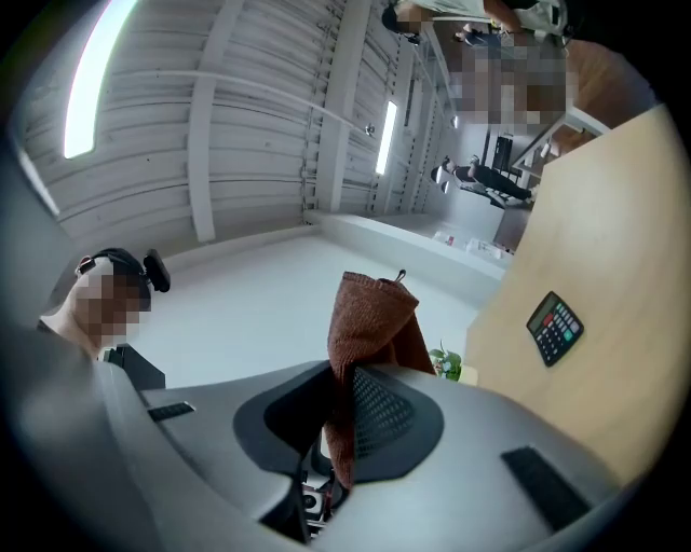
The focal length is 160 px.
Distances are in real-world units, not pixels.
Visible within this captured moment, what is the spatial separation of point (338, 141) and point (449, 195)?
4.832 metres

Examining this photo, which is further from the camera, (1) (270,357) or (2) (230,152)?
(2) (230,152)

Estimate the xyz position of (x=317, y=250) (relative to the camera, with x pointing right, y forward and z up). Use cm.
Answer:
(-26.9, 160.6, 23.5)

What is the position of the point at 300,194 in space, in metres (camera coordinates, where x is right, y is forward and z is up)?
(-0.602, 2.050, 1.090)

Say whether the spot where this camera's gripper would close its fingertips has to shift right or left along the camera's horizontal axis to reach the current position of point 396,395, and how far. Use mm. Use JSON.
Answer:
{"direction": "right", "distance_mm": 29}

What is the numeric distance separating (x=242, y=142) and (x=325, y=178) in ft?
3.659

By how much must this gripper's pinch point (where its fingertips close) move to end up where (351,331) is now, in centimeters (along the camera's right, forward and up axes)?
(1.1, -1.4, 1.9)

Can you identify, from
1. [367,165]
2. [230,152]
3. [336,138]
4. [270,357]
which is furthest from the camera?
[367,165]

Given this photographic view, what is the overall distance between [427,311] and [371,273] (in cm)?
53.3

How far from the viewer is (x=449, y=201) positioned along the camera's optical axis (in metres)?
4.723

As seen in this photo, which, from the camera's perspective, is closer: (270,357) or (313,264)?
(270,357)

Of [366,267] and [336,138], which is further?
[336,138]

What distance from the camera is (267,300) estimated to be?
0.890 metres

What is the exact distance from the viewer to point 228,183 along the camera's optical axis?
1306 mm

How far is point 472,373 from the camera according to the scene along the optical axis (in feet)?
1.497

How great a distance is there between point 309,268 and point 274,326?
24.01 inches

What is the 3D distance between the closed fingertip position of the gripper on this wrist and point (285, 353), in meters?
0.641

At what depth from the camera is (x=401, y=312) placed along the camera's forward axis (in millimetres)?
96

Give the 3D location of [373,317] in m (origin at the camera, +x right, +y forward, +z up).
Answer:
(0.017, 0.093, -0.026)

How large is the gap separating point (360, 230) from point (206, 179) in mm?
1476

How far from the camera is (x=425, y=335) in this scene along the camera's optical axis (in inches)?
31.52

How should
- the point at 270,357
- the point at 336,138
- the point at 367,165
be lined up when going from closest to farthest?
the point at 270,357
the point at 336,138
the point at 367,165

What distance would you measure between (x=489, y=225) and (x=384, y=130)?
15.011ft

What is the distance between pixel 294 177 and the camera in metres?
1.850

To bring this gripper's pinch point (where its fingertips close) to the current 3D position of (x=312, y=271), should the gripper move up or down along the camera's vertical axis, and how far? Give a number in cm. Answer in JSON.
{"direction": "up", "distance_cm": 7.5}

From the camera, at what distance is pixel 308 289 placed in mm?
1042

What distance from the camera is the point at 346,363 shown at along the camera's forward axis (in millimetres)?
87
